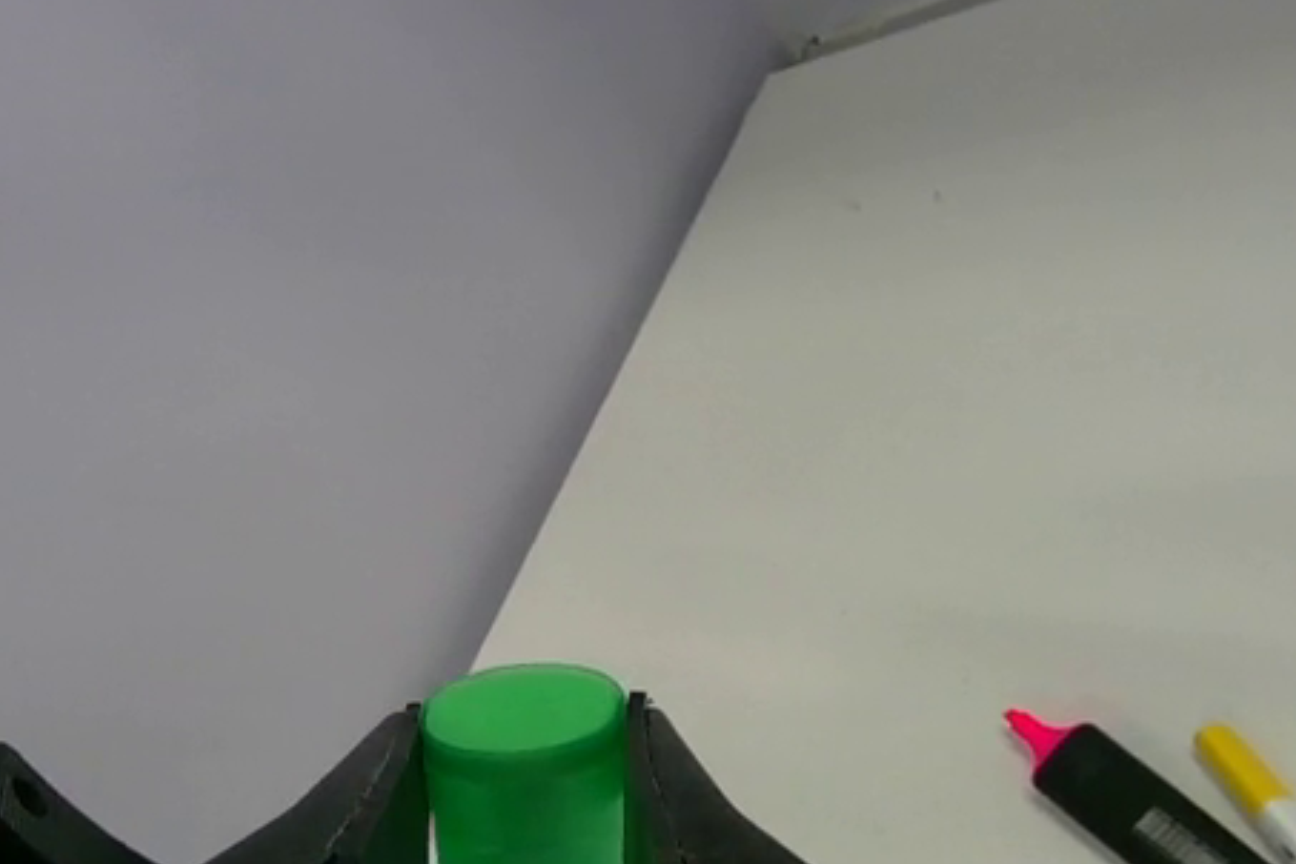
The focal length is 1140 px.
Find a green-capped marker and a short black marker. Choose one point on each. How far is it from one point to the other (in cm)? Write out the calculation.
Green-capped marker: at (524, 739), depth ≈ 13.6 cm
Short black marker: at (1085, 773), depth ≈ 34.7 cm
Gap in the image plane ≈ 16.9 cm
Depth gap = 34.7 - 13.6 = 21.1 cm
Straight-line distance = √(gap in the image plane² + depth gap²) = √(16.9² + 21.1²) = 27.0 cm
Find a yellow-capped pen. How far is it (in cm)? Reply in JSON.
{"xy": [1237, 768], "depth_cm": 32.3}
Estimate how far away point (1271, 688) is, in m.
0.334
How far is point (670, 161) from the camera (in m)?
0.704
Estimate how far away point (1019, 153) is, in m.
0.519
